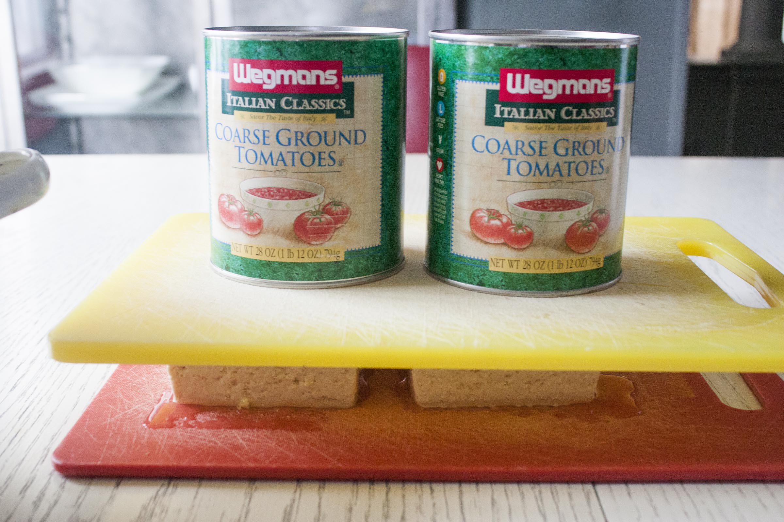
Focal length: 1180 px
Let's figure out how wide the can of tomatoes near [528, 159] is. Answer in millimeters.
93mm

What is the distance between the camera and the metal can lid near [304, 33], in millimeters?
538mm

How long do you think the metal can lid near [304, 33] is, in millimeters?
96mm

